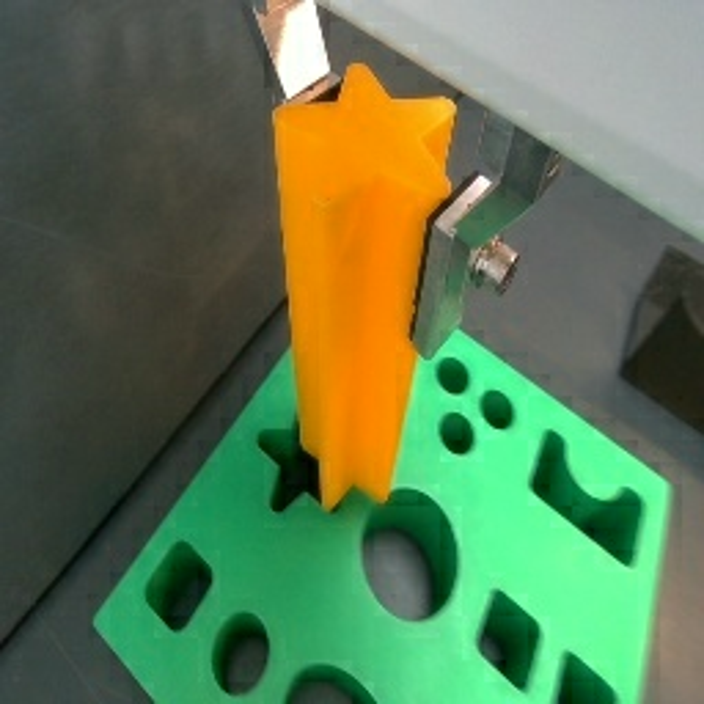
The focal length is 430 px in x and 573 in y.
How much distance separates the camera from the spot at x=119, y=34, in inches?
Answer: Roughly 10.2 in from the viewpoint.
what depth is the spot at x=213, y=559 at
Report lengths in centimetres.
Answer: Approximately 22.2 cm.
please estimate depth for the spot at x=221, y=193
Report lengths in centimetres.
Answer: It's roughly 31.2 cm from the lens.
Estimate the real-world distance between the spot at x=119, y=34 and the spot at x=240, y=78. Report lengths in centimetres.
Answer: Roughly 8.3 cm in a straight line.
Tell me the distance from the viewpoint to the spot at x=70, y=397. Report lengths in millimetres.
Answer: 251 mm, roughly.
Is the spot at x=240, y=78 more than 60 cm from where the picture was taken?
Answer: no
